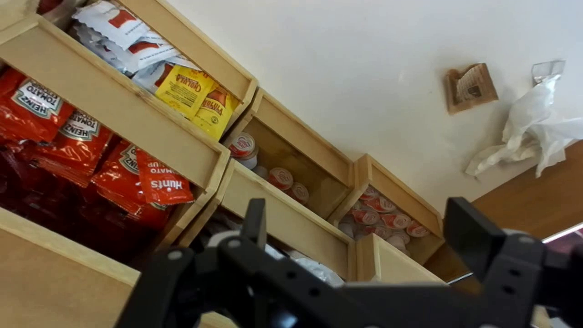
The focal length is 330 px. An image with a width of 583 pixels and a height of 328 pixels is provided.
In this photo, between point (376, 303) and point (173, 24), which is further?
point (173, 24)

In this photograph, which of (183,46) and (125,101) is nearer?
(125,101)

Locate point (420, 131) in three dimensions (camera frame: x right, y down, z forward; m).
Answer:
(0.151, -0.041, 0.402)

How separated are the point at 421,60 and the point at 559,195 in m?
0.218

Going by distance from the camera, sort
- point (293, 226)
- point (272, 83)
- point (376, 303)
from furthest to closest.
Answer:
point (272, 83), point (293, 226), point (376, 303)

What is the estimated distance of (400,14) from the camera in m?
0.316

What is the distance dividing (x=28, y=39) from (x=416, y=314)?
265 mm

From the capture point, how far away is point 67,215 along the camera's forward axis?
0.910 feet

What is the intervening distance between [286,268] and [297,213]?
230 millimetres

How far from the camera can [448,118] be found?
1.261 feet

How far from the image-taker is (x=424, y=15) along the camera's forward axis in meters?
0.314

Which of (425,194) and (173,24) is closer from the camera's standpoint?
(173,24)

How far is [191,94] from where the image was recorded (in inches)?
12.74

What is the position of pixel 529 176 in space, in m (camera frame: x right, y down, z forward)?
(0.291, 0.013, 0.414)

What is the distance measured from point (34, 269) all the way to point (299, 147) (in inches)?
10.57

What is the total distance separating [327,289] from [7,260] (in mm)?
168

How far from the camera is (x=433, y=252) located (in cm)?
46.9

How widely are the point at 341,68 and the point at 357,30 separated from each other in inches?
1.66

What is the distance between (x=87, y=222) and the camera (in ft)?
0.915

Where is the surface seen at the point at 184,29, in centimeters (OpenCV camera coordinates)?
(-11.0, -13.7, 33.4)

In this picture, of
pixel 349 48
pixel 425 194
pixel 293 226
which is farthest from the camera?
pixel 425 194

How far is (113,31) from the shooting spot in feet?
0.896

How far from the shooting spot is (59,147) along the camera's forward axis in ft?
0.743
